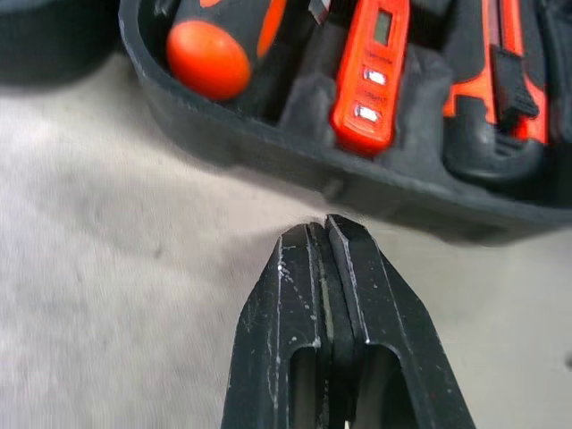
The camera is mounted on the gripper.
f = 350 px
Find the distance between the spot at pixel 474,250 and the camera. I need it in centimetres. 11.2 centimetres
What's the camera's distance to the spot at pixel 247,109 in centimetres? 10.2 centimetres
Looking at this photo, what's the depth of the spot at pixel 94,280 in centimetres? 8.6 centimetres
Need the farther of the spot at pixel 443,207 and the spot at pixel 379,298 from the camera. the spot at pixel 443,207
